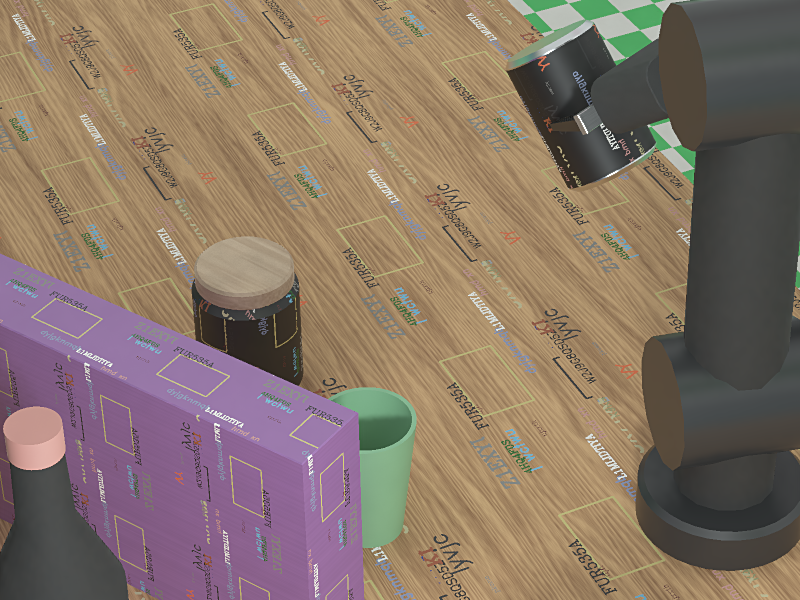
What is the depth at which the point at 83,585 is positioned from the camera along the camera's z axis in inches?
48.93

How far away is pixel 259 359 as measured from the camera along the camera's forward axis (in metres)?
1.640

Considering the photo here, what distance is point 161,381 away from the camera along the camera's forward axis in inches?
55.80

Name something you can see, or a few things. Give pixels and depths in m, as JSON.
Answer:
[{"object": "jar", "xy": [250, 305], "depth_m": 1.613}]

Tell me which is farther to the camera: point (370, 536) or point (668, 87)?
point (370, 536)

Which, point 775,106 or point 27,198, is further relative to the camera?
point 27,198

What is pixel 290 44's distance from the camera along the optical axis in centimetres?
205.8

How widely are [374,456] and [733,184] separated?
0.963 ft

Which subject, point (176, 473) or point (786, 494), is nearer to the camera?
point (176, 473)

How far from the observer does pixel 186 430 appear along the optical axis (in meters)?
1.406

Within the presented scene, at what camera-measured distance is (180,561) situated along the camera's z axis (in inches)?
58.47

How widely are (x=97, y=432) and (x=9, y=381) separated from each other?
0.072 meters

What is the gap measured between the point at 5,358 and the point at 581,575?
0.397 metres

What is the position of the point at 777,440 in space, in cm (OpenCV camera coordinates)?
(23.9, 8.9, 149.1)

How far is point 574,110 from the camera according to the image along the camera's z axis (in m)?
1.722

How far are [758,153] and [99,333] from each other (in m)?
0.417

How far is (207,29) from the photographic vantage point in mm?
2080

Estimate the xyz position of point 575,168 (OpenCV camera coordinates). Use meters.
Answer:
(0.130, -0.097, 1.740)
